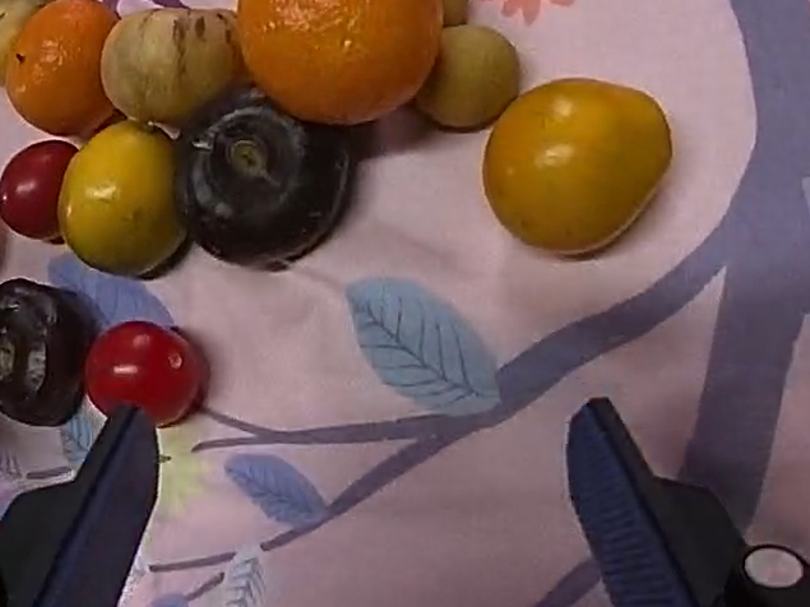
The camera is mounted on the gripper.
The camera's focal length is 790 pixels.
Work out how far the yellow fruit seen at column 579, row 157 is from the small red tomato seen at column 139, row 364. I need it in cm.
11.7
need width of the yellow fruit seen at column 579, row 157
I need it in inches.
1.5
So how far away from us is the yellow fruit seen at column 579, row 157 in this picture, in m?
0.158
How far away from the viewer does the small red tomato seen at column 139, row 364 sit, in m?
0.189
